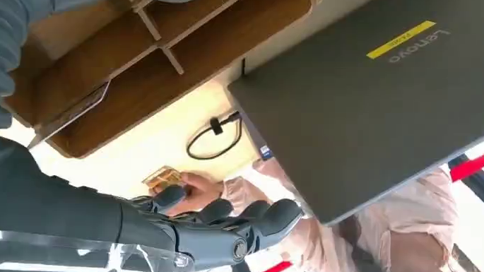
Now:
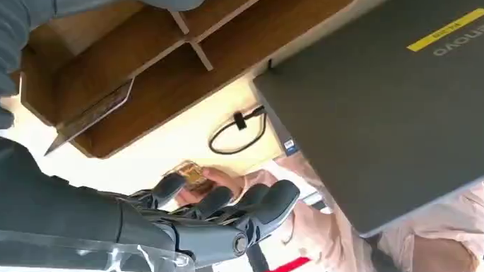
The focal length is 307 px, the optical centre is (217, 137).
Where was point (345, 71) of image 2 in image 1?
[311, 77]
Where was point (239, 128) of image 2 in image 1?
[216, 133]
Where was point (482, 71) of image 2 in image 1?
[428, 76]
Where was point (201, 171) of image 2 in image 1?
[180, 176]
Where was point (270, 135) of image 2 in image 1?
[247, 140]
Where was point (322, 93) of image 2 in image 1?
[290, 98]
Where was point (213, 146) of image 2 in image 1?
[191, 152]
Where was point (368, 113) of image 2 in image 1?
[331, 115]
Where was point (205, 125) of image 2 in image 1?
[182, 131]
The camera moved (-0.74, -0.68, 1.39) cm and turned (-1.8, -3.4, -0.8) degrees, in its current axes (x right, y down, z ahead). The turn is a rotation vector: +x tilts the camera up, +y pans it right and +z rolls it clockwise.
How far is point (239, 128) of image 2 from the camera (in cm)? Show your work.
Same point in image 1: (216, 133)
Lens distortion: small
With the camera's turn undone = (216, 133) rotated by (1.8, 3.4, 0.8) degrees = (234, 123)
Parallax in x = 234 − 239 = -5 px, too small to triangulate
Depth by eye ≈ 43.9 cm
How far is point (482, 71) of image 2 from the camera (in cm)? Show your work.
Same point in image 1: (428, 76)
Lens distortion: small
With the camera's turn undone = (428, 76) rotated by (1.8, 3.4, 0.8) degrees = (459, 66)
Parallax in x = 459 − 482 = -23 px
Pixels from centre = 459 − 217 = 242 px
Depth = (focal length × move right − pixels from centre × move ahead) / parallax = (307 × (-0.74) − 242 × 1.39) / (-23) = (-227.18 − 336.38) / (-23) = -563.56 / (-23) = 24.5 cm
